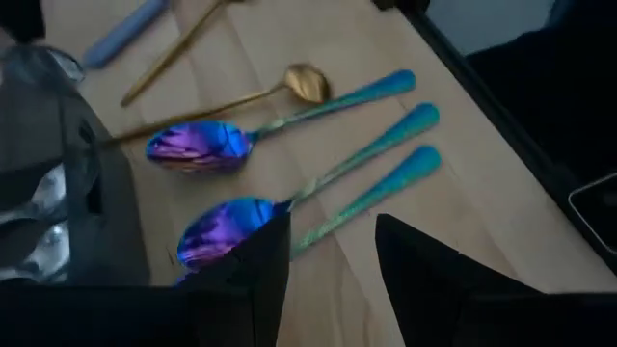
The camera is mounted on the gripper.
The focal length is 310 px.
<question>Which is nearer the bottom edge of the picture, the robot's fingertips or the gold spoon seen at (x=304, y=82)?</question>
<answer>The robot's fingertips.</answer>
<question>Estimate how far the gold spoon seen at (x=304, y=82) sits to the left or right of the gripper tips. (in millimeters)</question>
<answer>Left 15 mm.</answer>
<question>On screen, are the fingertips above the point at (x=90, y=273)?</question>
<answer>Yes.</answer>
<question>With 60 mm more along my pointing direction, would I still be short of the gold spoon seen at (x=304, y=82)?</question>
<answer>Yes.</answer>
